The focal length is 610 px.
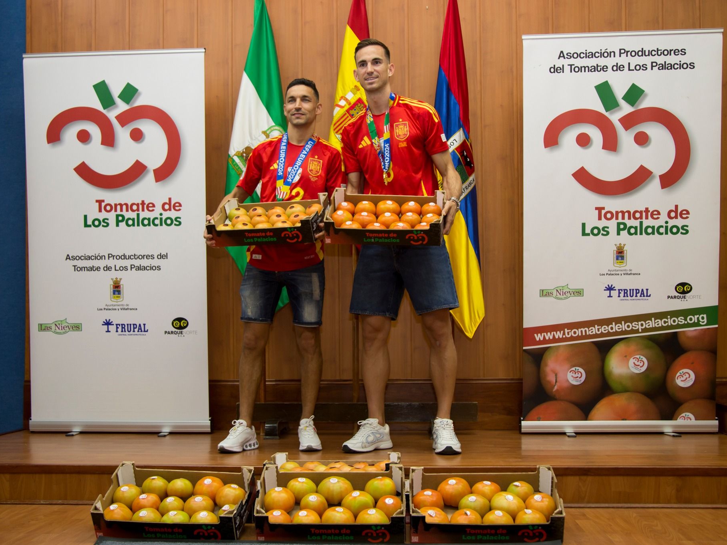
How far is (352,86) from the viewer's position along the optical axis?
129 inches

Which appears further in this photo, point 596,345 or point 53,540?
point 596,345

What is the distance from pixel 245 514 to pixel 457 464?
0.89m

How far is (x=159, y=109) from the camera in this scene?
327 centimetres

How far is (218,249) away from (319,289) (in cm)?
100

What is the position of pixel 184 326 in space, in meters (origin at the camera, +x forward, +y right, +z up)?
(3.22, -0.94, -0.28)

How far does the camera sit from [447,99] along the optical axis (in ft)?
10.8

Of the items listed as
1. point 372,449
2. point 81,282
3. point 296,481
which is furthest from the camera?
point 81,282

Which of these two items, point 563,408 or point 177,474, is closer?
point 177,474

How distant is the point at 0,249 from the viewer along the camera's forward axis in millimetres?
3558

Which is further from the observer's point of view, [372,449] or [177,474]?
[372,449]

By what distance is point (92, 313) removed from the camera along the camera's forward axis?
3255 mm

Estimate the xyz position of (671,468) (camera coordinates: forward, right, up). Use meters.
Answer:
(2.40, 1.20, -0.76)

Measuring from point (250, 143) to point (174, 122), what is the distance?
1.35 feet

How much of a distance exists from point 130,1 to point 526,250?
106 inches

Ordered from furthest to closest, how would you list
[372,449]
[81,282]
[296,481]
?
1. [81,282]
2. [372,449]
3. [296,481]

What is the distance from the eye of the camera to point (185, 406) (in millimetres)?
3212

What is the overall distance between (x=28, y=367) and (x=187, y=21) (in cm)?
222

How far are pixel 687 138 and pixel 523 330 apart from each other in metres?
1.26

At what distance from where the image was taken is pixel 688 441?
2890 mm

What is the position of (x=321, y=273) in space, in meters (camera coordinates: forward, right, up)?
(2.83, -0.19, 0.00)

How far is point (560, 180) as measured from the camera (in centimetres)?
313

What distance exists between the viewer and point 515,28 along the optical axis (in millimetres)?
3485
